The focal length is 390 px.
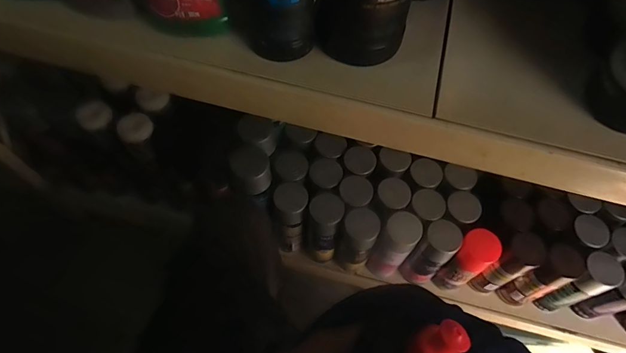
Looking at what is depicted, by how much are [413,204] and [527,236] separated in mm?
200

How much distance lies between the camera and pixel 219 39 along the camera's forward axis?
1.291ft

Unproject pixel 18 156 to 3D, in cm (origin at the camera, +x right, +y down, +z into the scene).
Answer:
(-61.7, -4.2, 83.7)

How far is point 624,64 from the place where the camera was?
324 millimetres

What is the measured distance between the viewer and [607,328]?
2.467 feet

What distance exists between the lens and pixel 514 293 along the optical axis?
76.0cm

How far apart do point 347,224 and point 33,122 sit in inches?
22.13

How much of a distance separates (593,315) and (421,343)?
0.74m

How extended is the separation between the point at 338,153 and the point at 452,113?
39.3cm

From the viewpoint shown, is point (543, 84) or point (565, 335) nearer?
point (543, 84)

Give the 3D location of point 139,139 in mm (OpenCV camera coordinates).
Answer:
(-281, -60, 642)

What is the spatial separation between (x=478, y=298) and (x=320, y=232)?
380 mm

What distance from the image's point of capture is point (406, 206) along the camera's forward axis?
690 millimetres

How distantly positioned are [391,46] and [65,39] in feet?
1.16

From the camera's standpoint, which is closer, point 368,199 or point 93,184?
point 368,199

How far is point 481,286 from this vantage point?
0.78m

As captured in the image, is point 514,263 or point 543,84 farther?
point 514,263

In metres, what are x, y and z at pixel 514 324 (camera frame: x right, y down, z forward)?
(0.424, 0.311, 0.797)

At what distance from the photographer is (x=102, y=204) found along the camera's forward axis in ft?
3.30

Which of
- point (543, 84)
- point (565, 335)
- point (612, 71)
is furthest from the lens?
point (565, 335)

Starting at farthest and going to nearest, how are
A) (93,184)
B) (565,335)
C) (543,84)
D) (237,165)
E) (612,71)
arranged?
(93,184)
(565,335)
(237,165)
(543,84)
(612,71)

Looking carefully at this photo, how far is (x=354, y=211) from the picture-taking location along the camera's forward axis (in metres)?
0.68

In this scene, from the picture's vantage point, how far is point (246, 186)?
63.2cm
